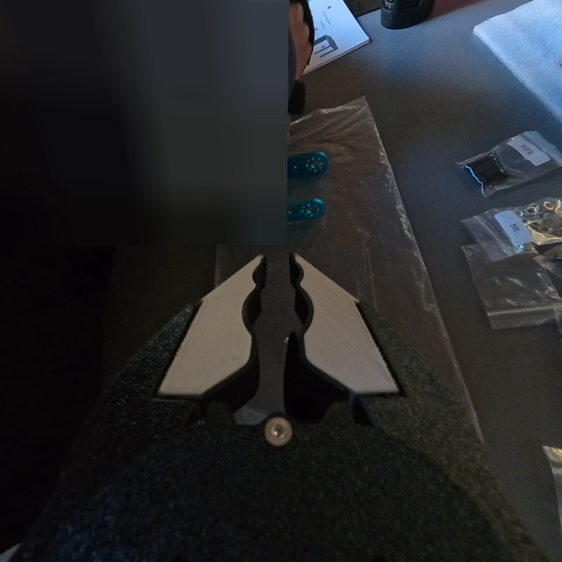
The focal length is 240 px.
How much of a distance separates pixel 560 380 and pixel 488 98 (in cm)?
23.2

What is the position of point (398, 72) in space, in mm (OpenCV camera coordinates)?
(125, -222, 250)

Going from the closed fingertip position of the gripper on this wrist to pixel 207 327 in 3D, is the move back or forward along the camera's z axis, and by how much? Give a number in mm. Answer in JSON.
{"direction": "back", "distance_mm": 69}

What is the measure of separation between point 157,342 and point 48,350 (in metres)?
0.209

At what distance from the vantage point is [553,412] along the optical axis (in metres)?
0.130

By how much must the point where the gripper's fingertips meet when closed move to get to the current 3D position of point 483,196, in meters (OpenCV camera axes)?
(0.156, -0.049, 0.028)

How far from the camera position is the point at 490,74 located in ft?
0.708

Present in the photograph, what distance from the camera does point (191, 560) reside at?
36mm

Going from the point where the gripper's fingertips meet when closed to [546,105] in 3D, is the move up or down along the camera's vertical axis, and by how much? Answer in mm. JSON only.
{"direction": "up", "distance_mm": 127}

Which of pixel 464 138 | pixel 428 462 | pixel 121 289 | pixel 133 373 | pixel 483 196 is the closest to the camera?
pixel 428 462

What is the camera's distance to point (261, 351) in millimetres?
190

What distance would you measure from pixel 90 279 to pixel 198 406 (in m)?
0.266

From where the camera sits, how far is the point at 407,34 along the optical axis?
0.872 ft

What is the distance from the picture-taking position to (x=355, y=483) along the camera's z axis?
4.4 cm

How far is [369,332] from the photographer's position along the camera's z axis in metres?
0.081

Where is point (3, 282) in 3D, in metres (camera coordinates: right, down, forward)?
(-0.215, 0.001, 0.183)

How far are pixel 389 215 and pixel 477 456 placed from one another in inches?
7.10

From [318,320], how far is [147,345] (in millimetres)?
58

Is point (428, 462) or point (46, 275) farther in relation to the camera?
point (46, 275)

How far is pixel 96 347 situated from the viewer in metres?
0.242

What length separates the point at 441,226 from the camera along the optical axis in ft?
0.599

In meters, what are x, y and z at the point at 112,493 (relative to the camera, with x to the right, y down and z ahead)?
(-0.031, 0.039, 0.043)

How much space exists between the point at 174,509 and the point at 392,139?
28.1cm

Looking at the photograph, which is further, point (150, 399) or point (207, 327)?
point (207, 327)

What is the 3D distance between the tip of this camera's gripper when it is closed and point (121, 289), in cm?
20.7

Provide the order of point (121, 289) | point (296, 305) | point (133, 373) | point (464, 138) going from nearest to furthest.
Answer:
point (133, 373)
point (296, 305)
point (464, 138)
point (121, 289)

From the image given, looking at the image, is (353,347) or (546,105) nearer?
(353,347)
